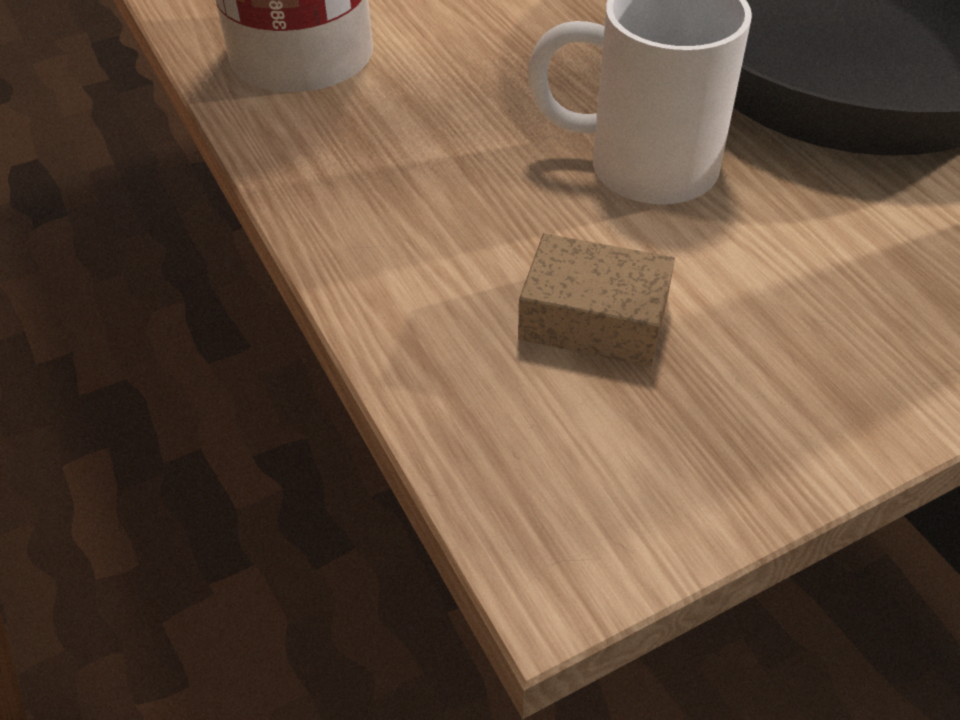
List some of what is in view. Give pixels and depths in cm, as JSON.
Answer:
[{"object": "box", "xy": [595, 299], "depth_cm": 44.8}]

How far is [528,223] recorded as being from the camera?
0.523 m

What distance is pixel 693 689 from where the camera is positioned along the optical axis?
1135mm

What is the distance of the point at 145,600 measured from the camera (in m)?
1.214

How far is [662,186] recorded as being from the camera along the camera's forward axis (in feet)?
1.714

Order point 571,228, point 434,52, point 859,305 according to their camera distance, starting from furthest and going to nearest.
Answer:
point 434,52 → point 571,228 → point 859,305

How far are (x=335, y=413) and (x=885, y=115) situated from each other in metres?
0.987

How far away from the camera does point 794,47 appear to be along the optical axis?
618 mm

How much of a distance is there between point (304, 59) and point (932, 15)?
38.7 cm

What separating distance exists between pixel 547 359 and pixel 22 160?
157.4 cm

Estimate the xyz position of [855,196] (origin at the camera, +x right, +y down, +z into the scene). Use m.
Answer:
(0.195, -0.085, 0.534)

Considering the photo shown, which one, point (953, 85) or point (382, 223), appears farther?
point (953, 85)

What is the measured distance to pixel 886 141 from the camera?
0.540m

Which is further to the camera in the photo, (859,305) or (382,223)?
(382,223)

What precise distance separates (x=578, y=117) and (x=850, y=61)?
188 mm

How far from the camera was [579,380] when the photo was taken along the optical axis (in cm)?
45.5

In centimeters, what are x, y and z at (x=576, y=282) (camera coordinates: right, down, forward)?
(4.3, -3.4, 45.5)

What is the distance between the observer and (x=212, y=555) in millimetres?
1253
